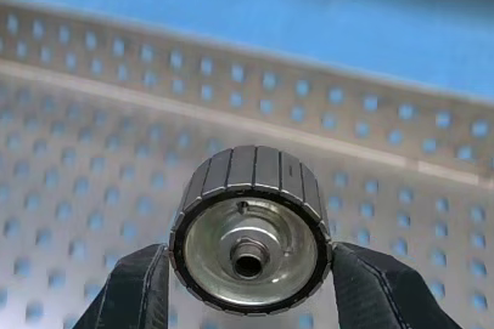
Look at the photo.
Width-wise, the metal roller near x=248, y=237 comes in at 0.03 meters.
